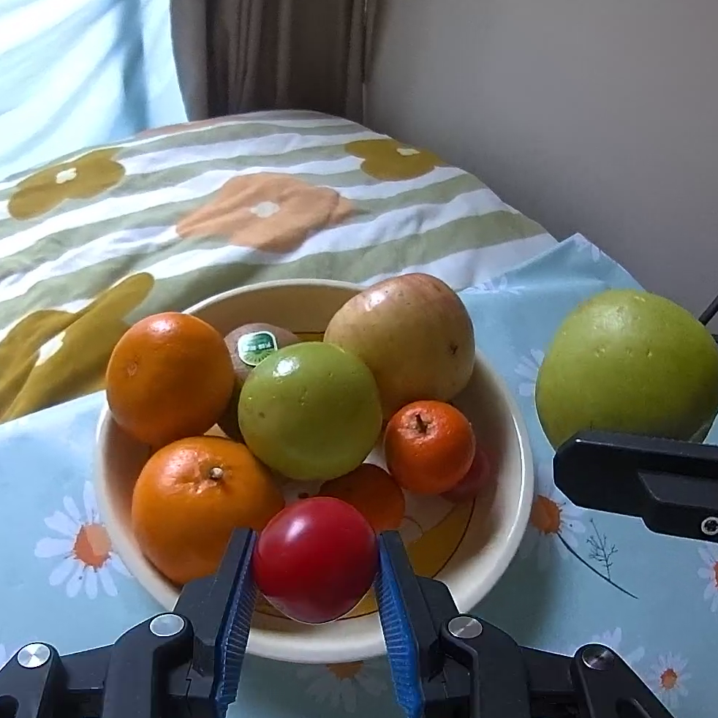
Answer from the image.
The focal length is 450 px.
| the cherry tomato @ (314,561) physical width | 3.0 centimetres |
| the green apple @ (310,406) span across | 5.3 centimetres |
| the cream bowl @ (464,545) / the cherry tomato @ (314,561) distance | 11.3 centimetres |
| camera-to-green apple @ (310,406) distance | 15.5 centimetres |
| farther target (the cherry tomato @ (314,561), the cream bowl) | the cream bowl |
